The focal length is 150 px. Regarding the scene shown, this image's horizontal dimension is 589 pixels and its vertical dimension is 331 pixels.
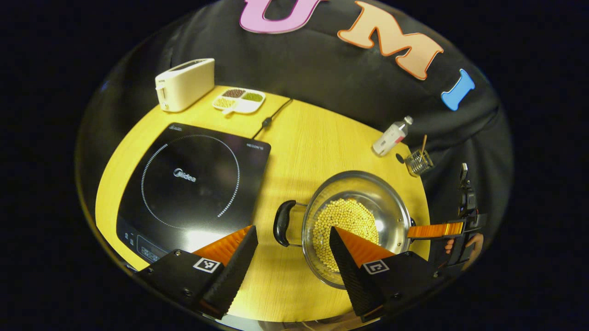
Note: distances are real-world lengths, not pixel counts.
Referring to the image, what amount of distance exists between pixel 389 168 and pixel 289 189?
1.233 feet

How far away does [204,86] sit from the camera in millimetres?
323

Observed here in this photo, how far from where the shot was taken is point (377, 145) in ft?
1.362

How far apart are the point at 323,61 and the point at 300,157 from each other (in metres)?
0.338

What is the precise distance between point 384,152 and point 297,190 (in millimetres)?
336

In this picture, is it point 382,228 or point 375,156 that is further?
point 375,156

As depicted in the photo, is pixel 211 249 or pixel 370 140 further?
pixel 370 140

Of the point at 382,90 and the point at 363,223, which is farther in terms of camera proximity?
the point at 382,90

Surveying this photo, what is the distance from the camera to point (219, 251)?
0.261 ft

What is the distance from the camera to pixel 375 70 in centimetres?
31.4

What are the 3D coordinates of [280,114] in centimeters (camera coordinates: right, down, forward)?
(-4.0, -17.2, 38.9)

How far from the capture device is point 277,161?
30.1 cm

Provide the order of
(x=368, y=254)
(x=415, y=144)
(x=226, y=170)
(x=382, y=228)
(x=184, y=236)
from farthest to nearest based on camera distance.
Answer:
(x=415, y=144), (x=382, y=228), (x=226, y=170), (x=184, y=236), (x=368, y=254)

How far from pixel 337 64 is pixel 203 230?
21.13 inches

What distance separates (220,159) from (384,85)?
1.789 ft

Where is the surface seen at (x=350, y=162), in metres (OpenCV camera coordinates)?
(0.151, -0.018, 0.374)

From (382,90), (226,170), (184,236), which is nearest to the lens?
(184,236)

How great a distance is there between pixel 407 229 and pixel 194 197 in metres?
0.420

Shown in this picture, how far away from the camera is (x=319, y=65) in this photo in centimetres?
33.1

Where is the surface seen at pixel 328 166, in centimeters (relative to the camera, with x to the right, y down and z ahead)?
(8.2, -0.6, 34.0)

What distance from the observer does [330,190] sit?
0.902 feet

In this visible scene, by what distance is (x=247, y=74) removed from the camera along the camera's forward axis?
368mm

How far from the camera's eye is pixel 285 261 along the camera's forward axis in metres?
0.197
